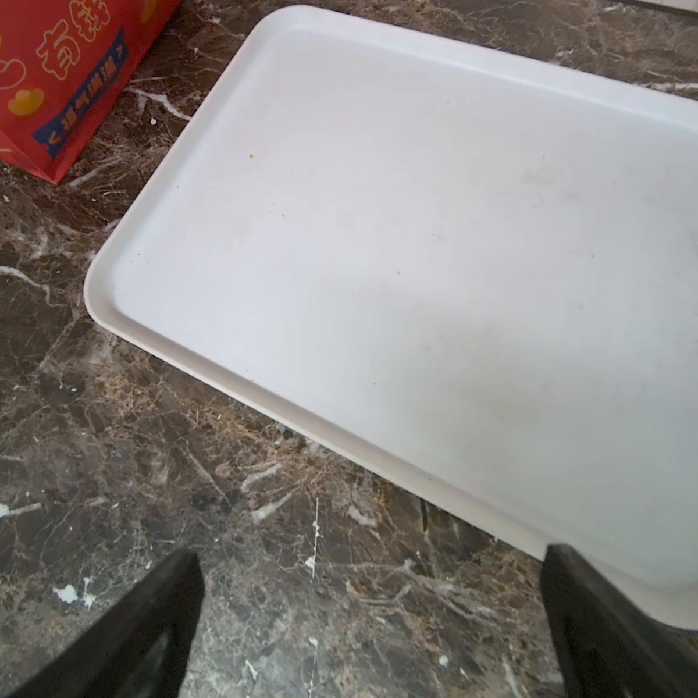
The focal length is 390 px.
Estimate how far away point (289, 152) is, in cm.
27.2
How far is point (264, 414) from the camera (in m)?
0.207
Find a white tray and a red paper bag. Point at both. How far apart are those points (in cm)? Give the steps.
White tray: at (475, 255), depth ≈ 23.4 cm
Red paper bag: at (14, 74), depth ≈ 24.4 cm
Difference in the image plane ≈ 30.6 cm
Depth difference = 24.4 - 23.4 = 1.0 cm
Straight-line distance = sqrt(difference in the image plane^2 + depth difference^2) = sqrt(30.6^2 + 1.0^2) = 30.6 cm
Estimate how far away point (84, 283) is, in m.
0.261
